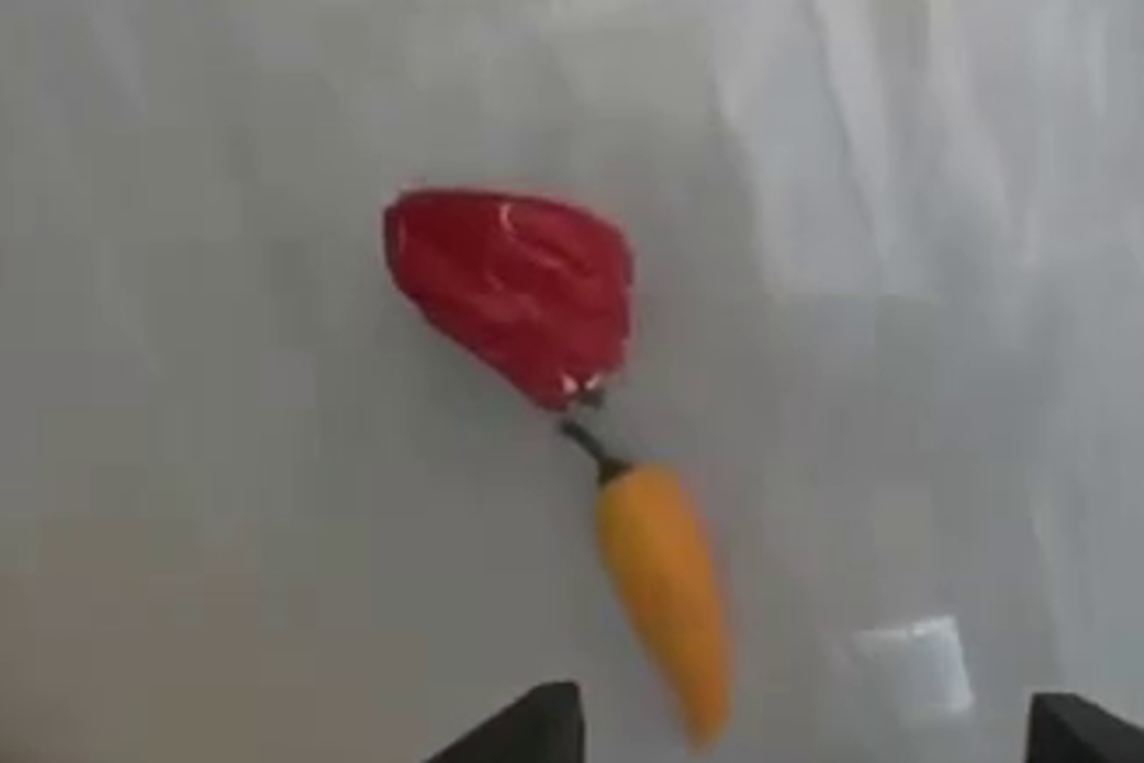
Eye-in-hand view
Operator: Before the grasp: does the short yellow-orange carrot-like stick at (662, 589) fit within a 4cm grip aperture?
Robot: yep
